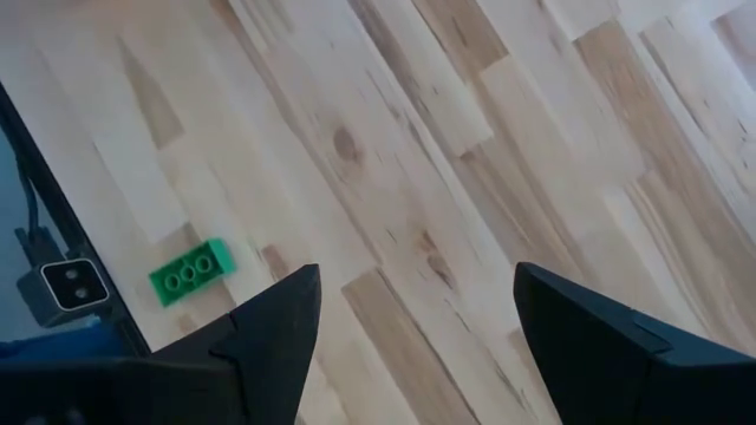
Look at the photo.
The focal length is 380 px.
The green block is located 10 inches from the end effector's fingertips.
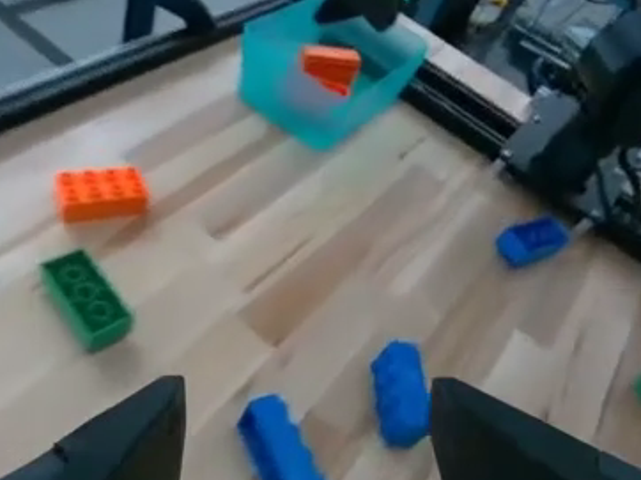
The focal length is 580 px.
The green block near (87, 300) is located 11 inches from the end effector's fingertips.
